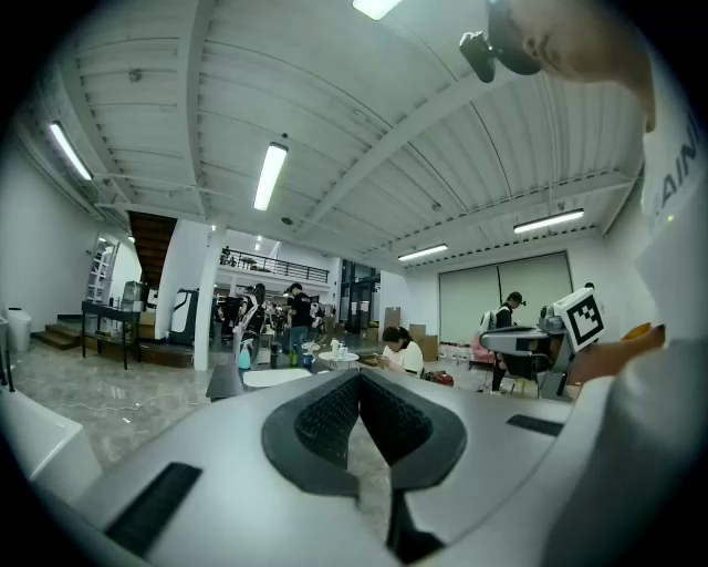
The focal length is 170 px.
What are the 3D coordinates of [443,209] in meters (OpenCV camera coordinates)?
(1.373, -1.205, 2.363)

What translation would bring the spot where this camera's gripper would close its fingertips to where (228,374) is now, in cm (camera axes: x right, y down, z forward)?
(-76.0, 47.2, 66.1)

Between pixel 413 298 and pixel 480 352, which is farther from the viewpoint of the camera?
pixel 413 298

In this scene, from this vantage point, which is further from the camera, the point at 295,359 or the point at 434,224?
the point at 434,224

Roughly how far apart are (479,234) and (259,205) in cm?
394.2

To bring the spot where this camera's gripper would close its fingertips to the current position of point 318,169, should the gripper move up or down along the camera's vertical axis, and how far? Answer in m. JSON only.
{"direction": "up", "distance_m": 1.469}

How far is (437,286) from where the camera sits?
464.6 cm

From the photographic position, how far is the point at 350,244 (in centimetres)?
392.7

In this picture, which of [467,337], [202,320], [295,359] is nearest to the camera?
[295,359]

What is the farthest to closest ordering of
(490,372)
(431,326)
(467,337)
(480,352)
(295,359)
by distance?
(431,326), (467,337), (480,352), (490,372), (295,359)

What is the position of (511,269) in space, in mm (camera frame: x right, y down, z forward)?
(3794, -387, 3231)

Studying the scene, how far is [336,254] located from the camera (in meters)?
3.917

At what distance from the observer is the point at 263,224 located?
9.717 ft

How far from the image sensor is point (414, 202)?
2.279 metres

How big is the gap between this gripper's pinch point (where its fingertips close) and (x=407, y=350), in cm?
156.5

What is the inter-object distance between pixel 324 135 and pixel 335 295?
494.5 centimetres

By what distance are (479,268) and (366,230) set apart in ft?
10.481

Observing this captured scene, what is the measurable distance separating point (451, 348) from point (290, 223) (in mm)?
4562

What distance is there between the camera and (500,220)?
232.4 centimetres

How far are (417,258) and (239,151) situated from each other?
4507 mm

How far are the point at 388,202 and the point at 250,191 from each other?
2.118 metres

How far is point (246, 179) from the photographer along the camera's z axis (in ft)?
6.080

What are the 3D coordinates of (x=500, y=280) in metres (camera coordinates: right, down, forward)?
(3.576, -0.117, 3.415)

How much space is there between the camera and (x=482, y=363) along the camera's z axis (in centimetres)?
329.9

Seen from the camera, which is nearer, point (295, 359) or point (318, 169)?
point (295, 359)

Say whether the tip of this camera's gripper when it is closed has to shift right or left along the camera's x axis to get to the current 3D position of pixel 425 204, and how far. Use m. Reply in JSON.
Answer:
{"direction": "right", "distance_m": 1.032}

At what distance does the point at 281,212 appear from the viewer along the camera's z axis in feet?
8.839
